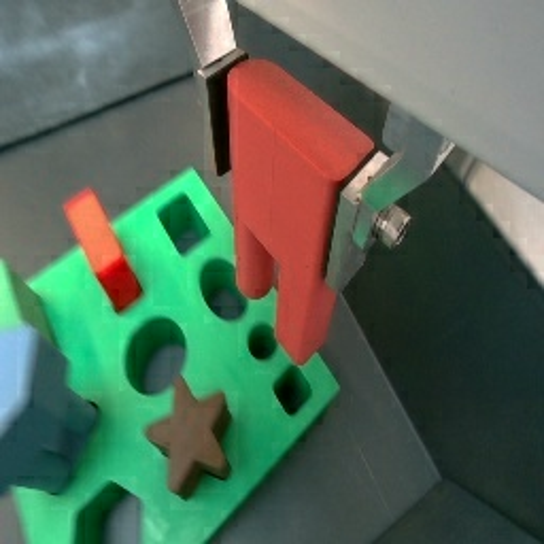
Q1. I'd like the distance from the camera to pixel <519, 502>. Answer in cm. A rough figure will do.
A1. 24

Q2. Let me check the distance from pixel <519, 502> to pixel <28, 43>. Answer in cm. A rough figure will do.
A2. 62

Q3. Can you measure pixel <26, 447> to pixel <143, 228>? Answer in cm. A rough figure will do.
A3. 18

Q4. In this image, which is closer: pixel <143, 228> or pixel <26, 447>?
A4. pixel <26, 447>

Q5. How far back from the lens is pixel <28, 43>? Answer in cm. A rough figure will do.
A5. 42

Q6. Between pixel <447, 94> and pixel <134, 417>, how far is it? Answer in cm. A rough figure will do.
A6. 26

